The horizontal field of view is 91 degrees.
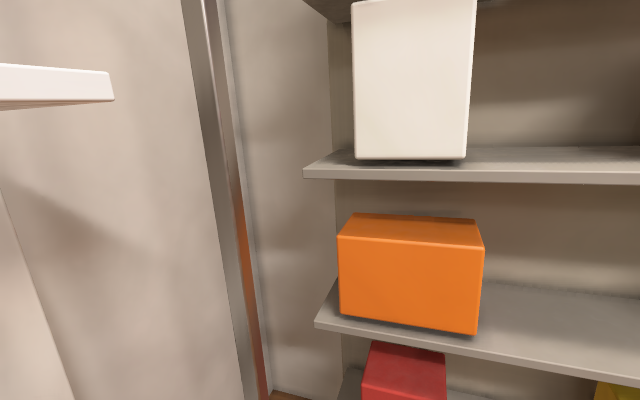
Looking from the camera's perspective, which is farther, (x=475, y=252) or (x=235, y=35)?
(x=235, y=35)

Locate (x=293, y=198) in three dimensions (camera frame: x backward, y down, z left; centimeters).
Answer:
(-122.5, -0.6, 10.3)

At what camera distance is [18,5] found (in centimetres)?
55.7

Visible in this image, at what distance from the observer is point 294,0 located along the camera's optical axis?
3.331 feet

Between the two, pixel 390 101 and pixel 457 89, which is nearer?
pixel 457 89

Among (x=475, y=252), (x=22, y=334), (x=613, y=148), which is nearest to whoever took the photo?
(x=22, y=334)

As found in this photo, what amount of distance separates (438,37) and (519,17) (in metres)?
0.348

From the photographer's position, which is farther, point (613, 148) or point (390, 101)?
point (613, 148)

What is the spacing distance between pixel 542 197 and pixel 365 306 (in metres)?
0.553

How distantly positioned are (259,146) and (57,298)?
0.760 meters

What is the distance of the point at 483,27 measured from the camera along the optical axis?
30.58 inches

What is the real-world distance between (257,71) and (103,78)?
92.4cm

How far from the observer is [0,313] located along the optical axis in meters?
0.469

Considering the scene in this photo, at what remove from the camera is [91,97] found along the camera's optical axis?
0.860 feet

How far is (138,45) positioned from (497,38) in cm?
88.4

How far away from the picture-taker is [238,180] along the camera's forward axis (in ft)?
1.491

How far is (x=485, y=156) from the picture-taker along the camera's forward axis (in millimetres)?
715

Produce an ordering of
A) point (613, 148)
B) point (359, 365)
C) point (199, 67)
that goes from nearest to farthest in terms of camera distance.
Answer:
point (199, 67)
point (613, 148)
point (359, 365)

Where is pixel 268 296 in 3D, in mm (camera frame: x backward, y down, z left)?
(-1410, 430, 229)

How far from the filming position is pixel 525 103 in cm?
79.3

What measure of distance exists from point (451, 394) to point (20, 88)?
1302 mm

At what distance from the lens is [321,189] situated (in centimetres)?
117.5

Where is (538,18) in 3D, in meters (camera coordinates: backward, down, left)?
(-0.738, -0.423, -0.509)
